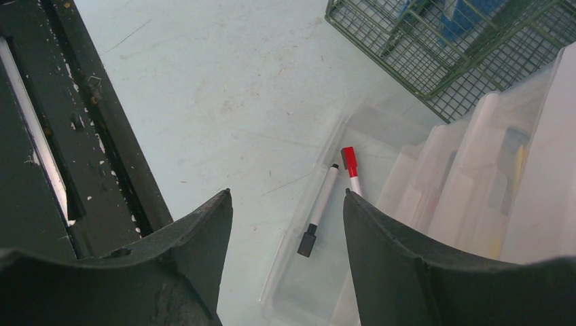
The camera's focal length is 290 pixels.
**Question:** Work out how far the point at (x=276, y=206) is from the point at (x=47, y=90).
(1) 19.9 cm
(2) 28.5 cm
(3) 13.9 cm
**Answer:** (2)

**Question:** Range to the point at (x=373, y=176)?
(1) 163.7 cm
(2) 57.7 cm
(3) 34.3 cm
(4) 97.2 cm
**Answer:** (3)

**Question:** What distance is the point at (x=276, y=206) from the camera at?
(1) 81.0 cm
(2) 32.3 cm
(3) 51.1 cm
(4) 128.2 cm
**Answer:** (2)

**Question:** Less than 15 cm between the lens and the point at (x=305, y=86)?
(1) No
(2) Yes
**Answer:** (1)

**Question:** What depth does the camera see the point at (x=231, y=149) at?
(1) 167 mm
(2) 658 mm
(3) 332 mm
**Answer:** (3)

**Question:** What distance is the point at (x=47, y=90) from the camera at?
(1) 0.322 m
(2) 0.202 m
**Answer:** (1)

